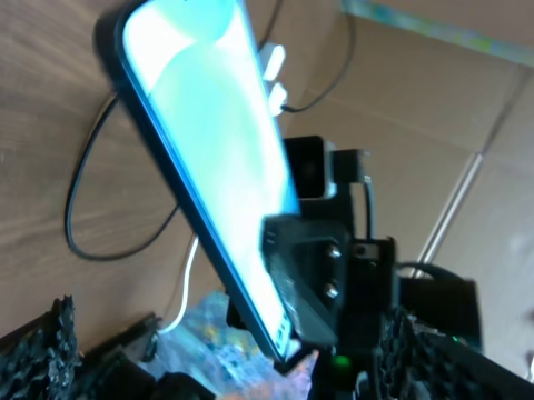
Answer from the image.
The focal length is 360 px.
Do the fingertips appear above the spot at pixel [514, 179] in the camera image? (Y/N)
N.

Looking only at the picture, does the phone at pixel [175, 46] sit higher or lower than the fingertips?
Higher.

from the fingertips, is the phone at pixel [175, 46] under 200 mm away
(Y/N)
Y.

